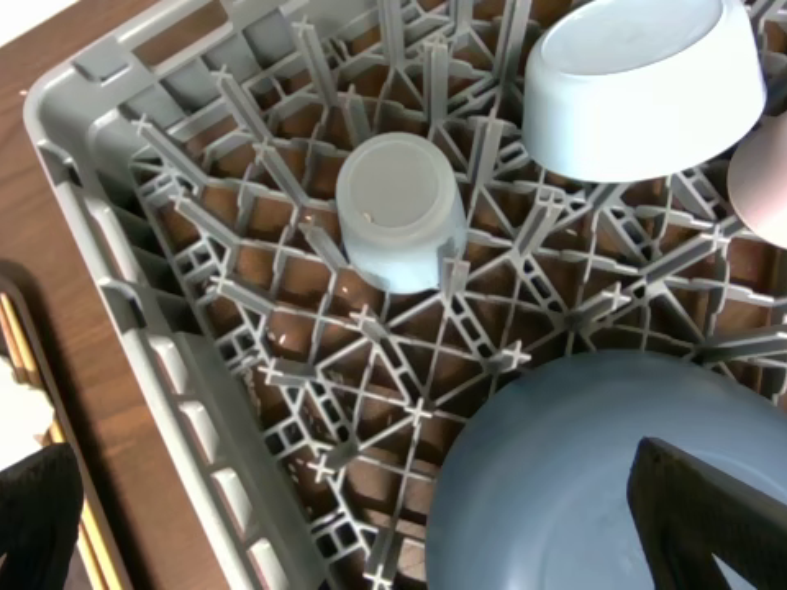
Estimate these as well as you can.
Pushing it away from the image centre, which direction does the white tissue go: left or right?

left

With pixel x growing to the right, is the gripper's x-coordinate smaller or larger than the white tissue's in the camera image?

larger

